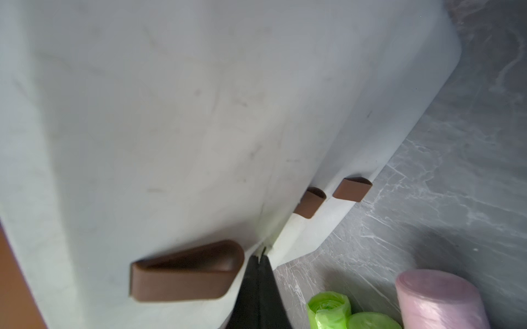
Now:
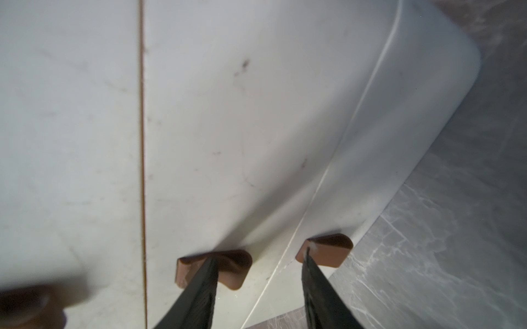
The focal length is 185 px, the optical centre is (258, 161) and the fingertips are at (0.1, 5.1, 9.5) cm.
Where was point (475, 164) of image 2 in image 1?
[454, 118]
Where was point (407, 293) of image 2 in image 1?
[406, 213]
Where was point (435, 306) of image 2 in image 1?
[425, 216]
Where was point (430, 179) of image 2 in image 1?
[424, 132]
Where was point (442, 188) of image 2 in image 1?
[431, 137]
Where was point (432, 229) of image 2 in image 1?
[425, 166]
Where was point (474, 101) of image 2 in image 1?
[455, 77]
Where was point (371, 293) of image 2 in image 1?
[378, 221]
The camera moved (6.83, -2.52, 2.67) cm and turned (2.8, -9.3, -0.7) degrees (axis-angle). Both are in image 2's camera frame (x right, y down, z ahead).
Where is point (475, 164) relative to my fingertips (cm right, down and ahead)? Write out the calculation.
In image 1: (454, 118)
Lens distortion: small
Corrected for the turn = (454, 118) rotated by (-2.8, 9.3, 0.7) degrees = (529, 122)
Parallax in x = 529 - 475 = 54 px
Pixels from centre = 529 - 258 = 271 px
Depth = (focal length * move right - pixels from centre * move ahead) / parallax = (185 * 6.83 - 271 * 2.67) / 54 = (1263.55 - 723.57) / 54 = 539.98 / 54 = 10.0 cm
Right of the camera = (x - centre x) * depth / focal length = (475 - 258) * 10.0 / 185 = 11.7 cm
Down from the camera = (y - centre y) * depth / focal length = (164 - 161) * 10.0 / 185 = 0.2 cm
Offset = (right, down, depth) - fingertips = (11.7, 0.2, 10.0) - (0.1, 5.1, 9.5) = (11.6, -4.9, 0.5) cm
Would closing now pinch that exact spot? no
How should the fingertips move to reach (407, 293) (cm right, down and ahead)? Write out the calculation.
In image 1: (406, 213)
Lens distortion: small
Corrected for the turn = (406, 213) rotated by (-2.8, 9.3, 0.7) degrees = (466, 235)
Parallax in x = 466 - 407 = 59 px
Pixels from centre = 466 - 258 = 208 px
Depth = (focal length * move right - pixels from centre * move ahead) / parallax = (185 * 6.83 - 208 * 2.67) / 59 = (1263.55 - 555.36) / 59 = 708.19 / 59 = 12.0 cm
Right of the camera ≈ 9.8 cm
Down from the camera ≈ 8.0 cm
Offset = (right, down, depth) - fingertips = (9.8, 8.0, 12.0) - (0.1, 5.1, 9.5) = (9.7, 2.9, 2.5) cm
Would closing now pinch that exact spot? no
